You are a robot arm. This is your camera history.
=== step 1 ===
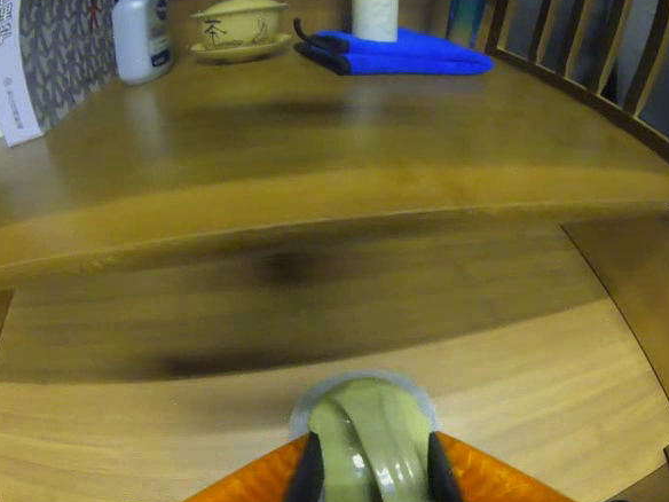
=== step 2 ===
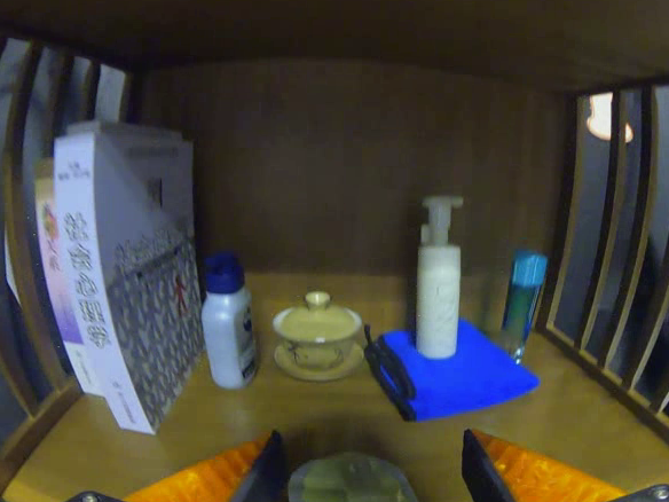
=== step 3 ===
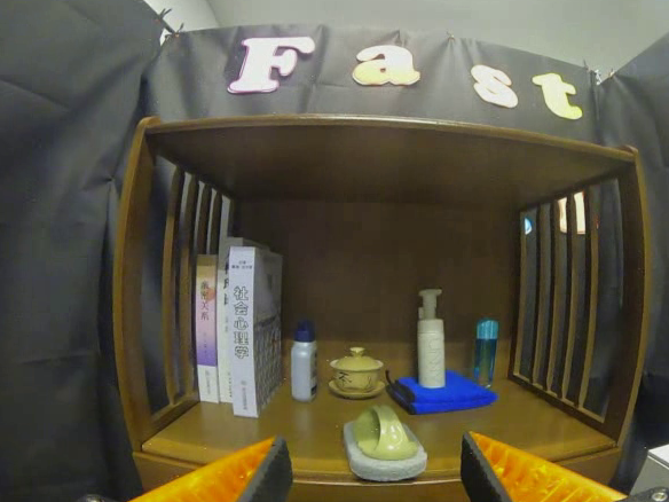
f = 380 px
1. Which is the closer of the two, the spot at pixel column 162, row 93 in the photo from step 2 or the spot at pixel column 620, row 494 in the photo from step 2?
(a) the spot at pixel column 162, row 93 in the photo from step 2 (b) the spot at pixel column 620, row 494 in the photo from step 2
(b) the spot at pixel column 620, row 494 in the photo from step 2
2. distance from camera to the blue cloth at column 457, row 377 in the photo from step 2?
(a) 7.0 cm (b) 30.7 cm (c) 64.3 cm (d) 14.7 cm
(b) 30.7 cm
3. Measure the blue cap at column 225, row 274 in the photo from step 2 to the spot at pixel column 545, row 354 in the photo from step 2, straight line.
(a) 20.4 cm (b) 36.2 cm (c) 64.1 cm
(b) 36.2 cm
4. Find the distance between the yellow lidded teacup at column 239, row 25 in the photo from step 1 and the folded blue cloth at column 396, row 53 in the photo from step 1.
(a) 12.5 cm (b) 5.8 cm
(a) 12.5 cm
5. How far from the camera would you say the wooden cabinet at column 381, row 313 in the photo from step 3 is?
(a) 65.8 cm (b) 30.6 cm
(a) 65.8 cm
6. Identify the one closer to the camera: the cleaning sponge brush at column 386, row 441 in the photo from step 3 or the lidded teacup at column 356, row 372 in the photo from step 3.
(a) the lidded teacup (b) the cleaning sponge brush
(b) the cleaning sponge brush
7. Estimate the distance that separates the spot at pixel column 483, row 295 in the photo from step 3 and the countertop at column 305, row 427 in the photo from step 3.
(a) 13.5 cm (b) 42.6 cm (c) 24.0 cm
(b) 42.6 cm
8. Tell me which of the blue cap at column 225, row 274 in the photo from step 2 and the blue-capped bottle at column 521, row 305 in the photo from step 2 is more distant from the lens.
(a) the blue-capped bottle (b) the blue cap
(a) the blue-capped bottle
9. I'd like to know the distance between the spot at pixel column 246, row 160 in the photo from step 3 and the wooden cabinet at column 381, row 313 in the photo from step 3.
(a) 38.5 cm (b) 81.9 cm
(a) 38.5 cm
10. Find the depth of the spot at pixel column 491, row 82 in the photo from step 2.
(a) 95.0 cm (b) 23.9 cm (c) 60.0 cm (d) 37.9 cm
(d) 37.9 cm
